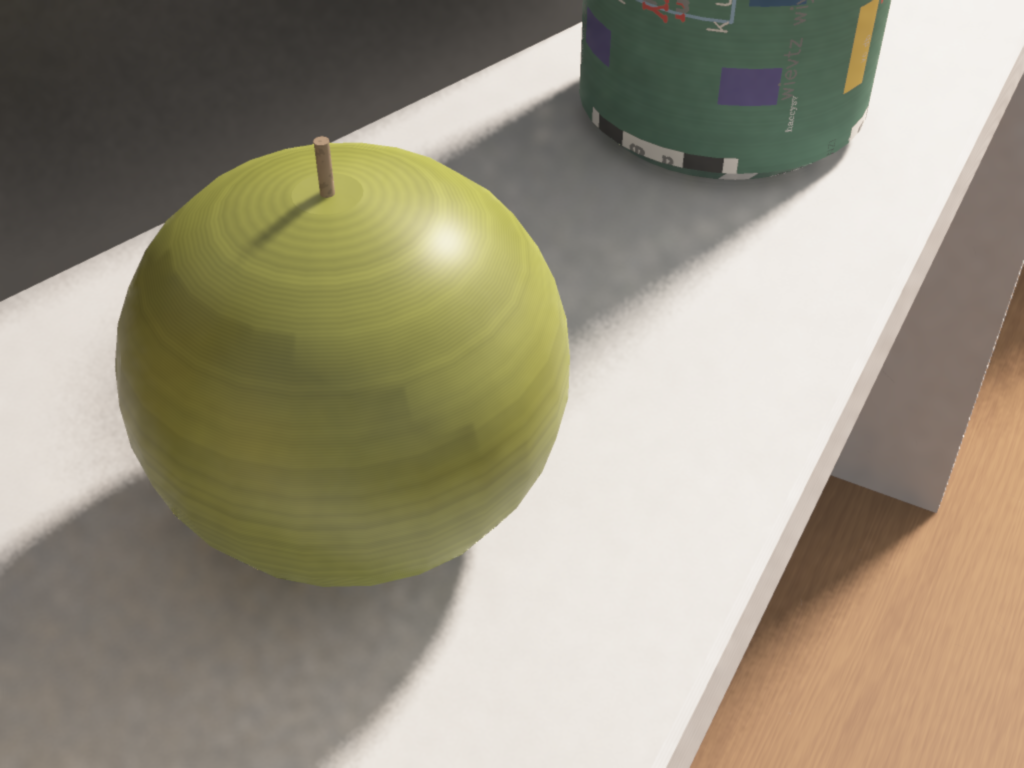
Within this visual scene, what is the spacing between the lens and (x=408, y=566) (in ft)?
0.737

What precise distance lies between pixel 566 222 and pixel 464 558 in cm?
11.4

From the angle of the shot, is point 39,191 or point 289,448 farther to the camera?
point 39,191

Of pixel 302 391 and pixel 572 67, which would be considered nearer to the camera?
pixel 302 391

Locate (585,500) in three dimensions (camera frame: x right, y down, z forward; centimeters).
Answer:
(1.5, 2.4, 26.7)

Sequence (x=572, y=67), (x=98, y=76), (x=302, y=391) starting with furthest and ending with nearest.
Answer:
1. (x=572, y=67)
2. (x=98, y=76)
3. (x=302, y=391)

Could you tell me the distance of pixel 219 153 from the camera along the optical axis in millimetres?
338

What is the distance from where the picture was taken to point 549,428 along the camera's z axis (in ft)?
0.750

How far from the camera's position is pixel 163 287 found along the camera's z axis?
21.3 centimetres

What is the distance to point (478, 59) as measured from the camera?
39.0cm

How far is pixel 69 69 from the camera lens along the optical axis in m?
0.295

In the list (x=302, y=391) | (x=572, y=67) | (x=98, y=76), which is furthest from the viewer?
(x=572, y=67)

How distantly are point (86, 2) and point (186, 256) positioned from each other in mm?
108

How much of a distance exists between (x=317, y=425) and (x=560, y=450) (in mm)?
86

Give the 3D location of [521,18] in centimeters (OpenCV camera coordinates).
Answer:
(0.3, -11.1, 39.4)

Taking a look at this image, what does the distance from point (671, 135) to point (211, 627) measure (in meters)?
0.176

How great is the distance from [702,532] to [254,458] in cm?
9.9

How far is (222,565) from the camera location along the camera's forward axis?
0.255 metres

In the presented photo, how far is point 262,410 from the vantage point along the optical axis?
0.663ft

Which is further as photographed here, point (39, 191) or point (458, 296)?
point (39, 191)

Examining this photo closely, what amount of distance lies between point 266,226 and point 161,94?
0.405 ft

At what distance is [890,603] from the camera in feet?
3.341

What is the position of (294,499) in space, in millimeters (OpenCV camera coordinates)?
(-35, 18, 207)
